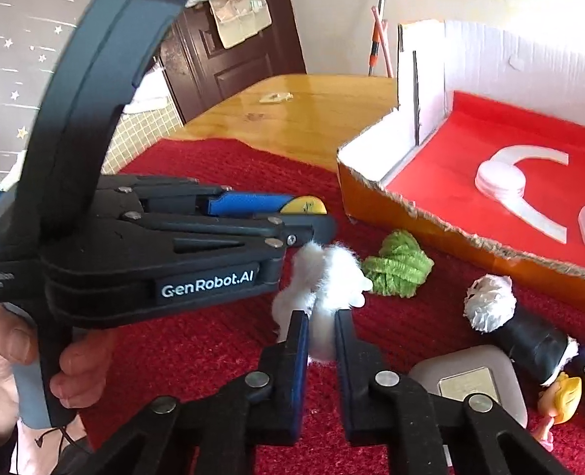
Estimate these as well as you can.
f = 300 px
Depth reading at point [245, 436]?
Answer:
56 millimeters.
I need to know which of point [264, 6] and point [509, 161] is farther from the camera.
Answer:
Point [264, 6].
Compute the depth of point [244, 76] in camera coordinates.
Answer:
1316 millimeters.
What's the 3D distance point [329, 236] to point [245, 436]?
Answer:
124 millimeters.
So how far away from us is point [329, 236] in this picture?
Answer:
167 millimeters.
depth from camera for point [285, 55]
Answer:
1439 millimeters.
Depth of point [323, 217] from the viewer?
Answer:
162 millimeters.
